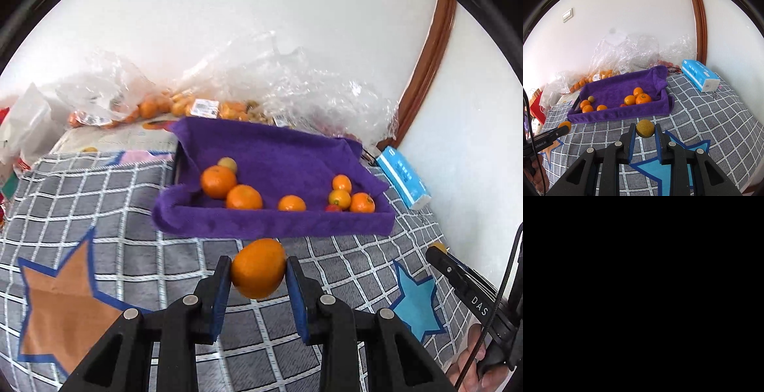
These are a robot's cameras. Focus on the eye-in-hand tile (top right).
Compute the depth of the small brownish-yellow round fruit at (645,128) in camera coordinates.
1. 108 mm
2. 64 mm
1
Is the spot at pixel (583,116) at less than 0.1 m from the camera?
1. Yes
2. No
2
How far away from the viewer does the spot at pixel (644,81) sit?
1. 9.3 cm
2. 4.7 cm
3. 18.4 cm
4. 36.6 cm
4
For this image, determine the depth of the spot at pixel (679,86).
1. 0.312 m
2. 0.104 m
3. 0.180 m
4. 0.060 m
1
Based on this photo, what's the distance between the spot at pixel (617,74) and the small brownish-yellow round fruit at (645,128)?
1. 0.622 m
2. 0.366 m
2
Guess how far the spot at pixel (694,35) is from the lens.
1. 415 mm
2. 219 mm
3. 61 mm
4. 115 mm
1
